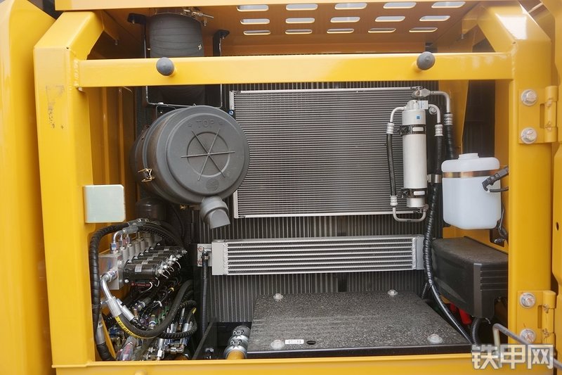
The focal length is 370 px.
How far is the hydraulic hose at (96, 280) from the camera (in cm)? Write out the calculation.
Edge pixels: (127, 222), (93, 333)
Actual size ≈ 27.0 cm
Size in the image = √((127 − 93)² + (333 − 222)²) = 116 px
Distance = focal length × actual size / size in the image = 370 × 27.0 / 116 = 86.1 cm
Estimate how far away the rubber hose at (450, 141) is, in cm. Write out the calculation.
Edge pixels: (447, 124), (451, 159)
Actual size ≈ 9.9 cm
Size in the image = √((451 − 447)² + (159 − 124)²) = 35 px
Distance = focal length × actual size / size in the image = 370 × 9.9 / 35 = 104.7 cm
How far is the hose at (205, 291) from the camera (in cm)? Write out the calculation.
Edge pixels: (205, 249), (203, 333)
Actual size ≈ 22.8 cm
Size in the image = √((205 − 203)² + (333 − 249)²) = 84 px
Distance = focal length × actual size / size in the image = 370 × 22.8 / 84 = 100.4 cm
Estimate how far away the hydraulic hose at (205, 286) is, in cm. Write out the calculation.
Edge pixels: (205, 249), (203, 333)
Actual size ≈ 23.0 cm
Size in the image = √((205 − 203)² + (333 − 249)²) = 84 px
Distance = focal length × actual size / size in the image = 370 × 23.0 / 84 = 101.3 cm
